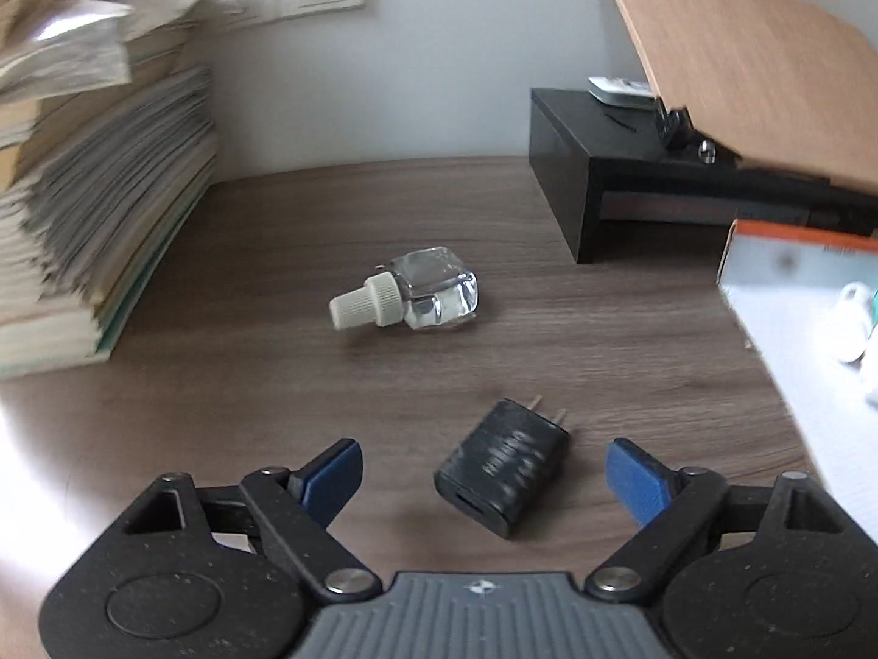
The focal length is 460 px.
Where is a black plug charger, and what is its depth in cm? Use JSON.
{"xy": [506, 474], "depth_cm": 15.7}
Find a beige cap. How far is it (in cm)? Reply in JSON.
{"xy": [385, 299], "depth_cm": 22.5}
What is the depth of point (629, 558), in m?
0.07
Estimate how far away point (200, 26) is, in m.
0.30
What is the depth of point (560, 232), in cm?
32.1
